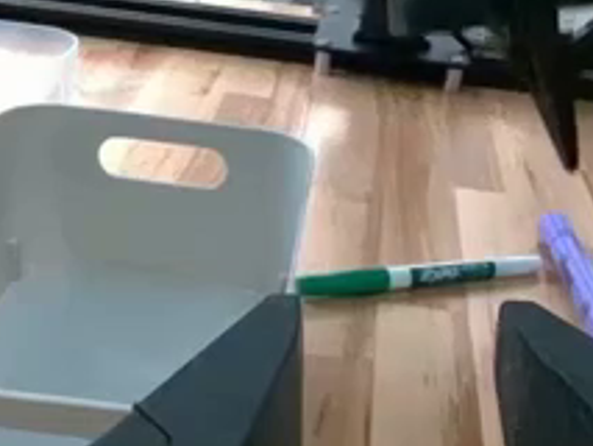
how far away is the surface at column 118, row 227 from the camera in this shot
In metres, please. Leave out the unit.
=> 0.417
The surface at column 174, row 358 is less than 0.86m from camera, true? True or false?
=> true
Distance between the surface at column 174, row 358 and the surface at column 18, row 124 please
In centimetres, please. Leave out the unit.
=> 11.9
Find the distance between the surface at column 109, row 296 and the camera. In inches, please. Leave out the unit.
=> 16.1
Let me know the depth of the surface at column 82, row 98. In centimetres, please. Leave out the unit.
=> 63.3
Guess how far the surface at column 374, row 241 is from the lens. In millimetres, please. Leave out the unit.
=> 489
